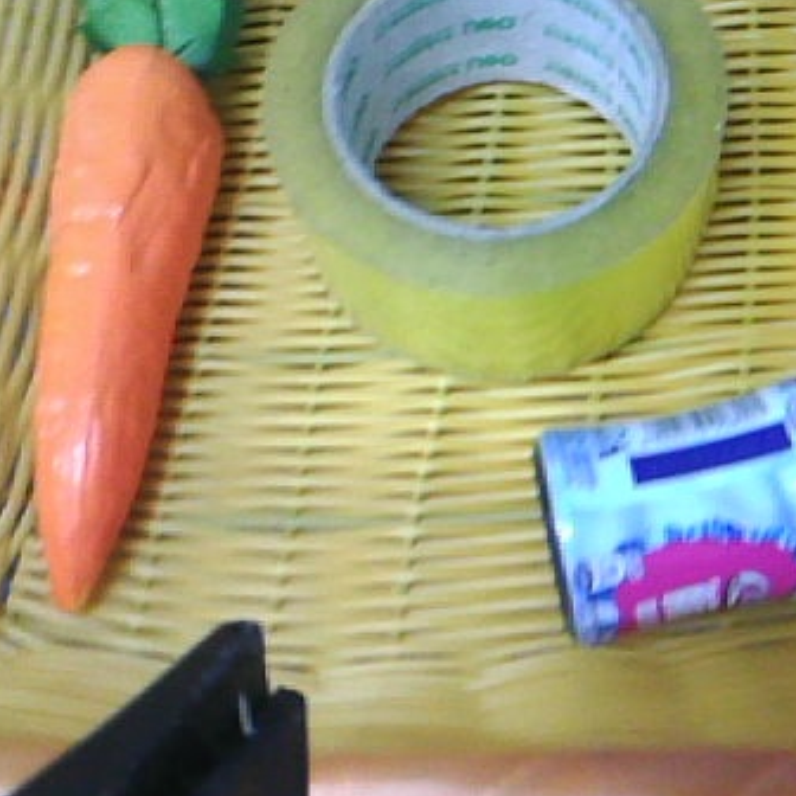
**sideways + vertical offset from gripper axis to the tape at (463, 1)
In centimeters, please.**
3.4 cm to the left, 5.6 cm up.

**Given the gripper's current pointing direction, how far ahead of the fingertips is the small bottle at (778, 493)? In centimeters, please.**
Approx. 12.0 cm.

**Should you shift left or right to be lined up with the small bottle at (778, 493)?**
Right.

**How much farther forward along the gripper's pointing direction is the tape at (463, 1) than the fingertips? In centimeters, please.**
Approx. 22.4 cm.

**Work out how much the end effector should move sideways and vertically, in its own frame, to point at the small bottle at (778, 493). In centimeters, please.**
3.9 cm to the right, 3.7 cm down.

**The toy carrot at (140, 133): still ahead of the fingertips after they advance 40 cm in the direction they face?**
No.

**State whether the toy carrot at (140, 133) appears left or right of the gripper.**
Left.

